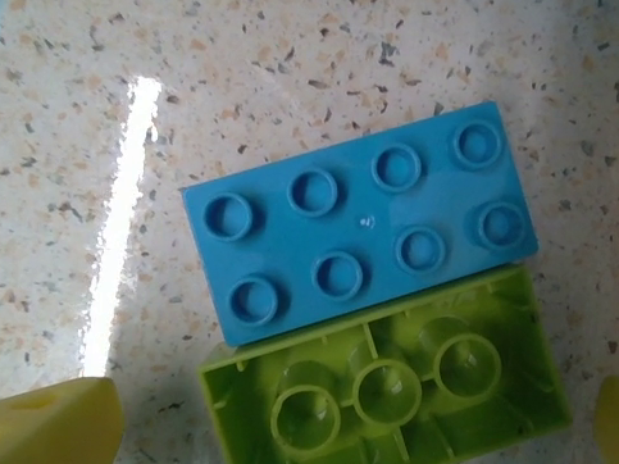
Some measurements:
How far am I from the green brick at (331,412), measured at the fingertips?
6 millimetres
How far ahead of the fingertips is the blue lego, measured along the gripper's pointing direction?
a: 29 millimetres b: 16 millimetres
b: 16 millimetres
Operator question: how far should I jog the arm left/right and up/down to center on the blue lego?
a: left: 6 millimetres / up: 27 millimetres b: left: 6 millimetres / down: 27 millimetres
a: left: 6 millimetres / up: 27 millimetres
